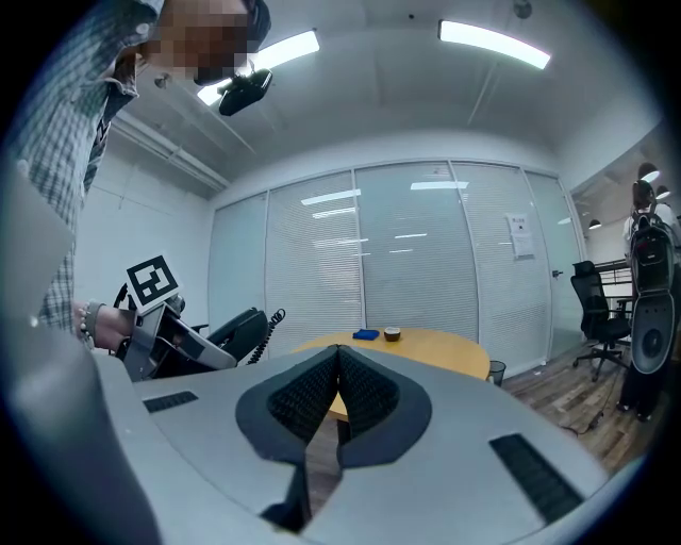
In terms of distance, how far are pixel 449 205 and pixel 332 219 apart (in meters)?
1.149

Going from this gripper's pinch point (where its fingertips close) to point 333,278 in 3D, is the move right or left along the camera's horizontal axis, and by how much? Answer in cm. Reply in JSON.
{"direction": "left", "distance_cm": 6.4}

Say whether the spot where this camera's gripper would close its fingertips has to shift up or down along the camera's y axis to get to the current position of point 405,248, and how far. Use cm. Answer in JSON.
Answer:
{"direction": "up", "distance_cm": 23.5}

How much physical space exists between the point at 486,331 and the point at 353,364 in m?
1.726

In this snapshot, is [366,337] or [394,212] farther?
[394,212]

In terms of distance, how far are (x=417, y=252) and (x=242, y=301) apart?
196.3 cm

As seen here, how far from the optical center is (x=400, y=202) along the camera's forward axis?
141.7cm

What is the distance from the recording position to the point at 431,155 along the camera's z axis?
4.546 feet

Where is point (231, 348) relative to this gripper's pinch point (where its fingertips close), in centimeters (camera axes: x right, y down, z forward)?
(-15.0, 6.1, 8.3)

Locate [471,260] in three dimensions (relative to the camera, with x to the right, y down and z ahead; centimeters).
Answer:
(117.3, -7.9, 121.2)

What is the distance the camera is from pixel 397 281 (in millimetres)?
1356

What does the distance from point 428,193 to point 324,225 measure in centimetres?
107.6

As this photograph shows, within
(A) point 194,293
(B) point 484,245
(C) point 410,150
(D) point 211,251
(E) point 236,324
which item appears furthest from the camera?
(D) point 211,251

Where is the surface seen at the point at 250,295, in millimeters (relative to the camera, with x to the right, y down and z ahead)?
(-1040, 303, 1693)

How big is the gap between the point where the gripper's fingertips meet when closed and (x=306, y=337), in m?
1.557

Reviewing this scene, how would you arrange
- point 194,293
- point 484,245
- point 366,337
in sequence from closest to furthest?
point 366,337
point 484,245
point 194,293

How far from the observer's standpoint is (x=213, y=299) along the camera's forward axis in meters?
1.839

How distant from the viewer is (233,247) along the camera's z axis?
1825mm

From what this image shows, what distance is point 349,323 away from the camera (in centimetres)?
141.6

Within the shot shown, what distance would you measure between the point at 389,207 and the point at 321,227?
27.19 inches

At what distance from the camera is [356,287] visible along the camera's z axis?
1.433m

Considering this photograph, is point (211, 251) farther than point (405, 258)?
Yes

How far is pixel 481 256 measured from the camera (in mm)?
1191

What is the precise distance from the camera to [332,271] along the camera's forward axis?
1.499m

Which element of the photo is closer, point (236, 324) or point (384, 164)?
point (236, 324)

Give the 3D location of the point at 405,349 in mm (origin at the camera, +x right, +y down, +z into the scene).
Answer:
(334, 417, 748)

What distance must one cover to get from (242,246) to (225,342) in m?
1.953
